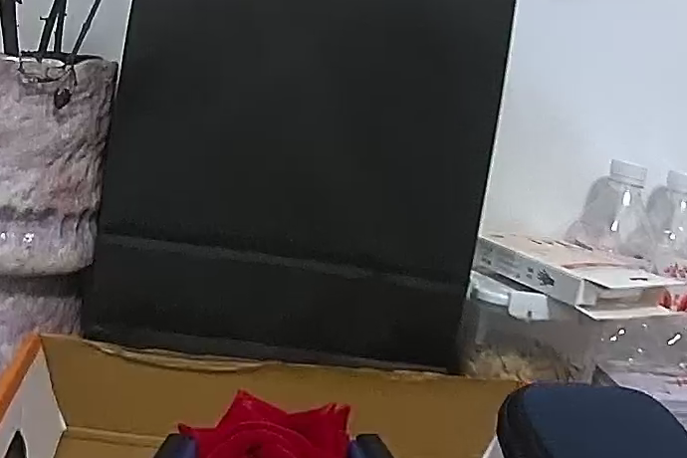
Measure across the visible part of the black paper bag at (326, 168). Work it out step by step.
True span ≈ 24.9 cm
Edges: (110, 136), (484, 192)
Span in the image = √((484 - 110)² + (192 - 136)²) = 378 px
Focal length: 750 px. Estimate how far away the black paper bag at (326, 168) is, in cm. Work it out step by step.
Distance from the camera = focal length · true span / span in the image = 750 · 24.9 / 378 = 49.4 cm
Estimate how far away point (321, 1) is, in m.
0.457
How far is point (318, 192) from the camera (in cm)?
48.5
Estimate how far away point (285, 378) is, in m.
0.465
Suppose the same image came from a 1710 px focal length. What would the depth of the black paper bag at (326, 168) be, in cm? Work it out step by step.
Distance from the camera = focal length · true span / span in the image = 1710 · 24.9 / 378 = 112.6 cm
